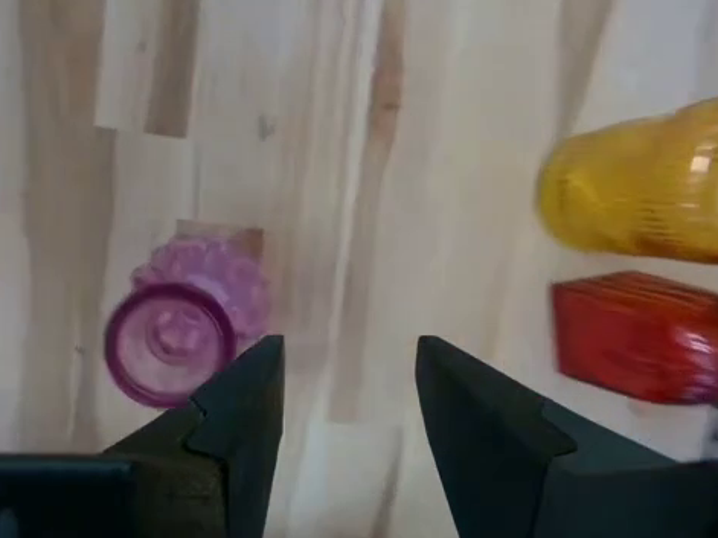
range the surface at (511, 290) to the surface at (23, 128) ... 0.261m
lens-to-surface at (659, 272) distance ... 0.293m
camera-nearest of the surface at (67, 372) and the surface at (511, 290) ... the surface at (67, 372)
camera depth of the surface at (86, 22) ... 0.222m
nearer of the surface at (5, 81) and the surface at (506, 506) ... the surface at (506, 506)
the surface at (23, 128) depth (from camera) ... 0.221m
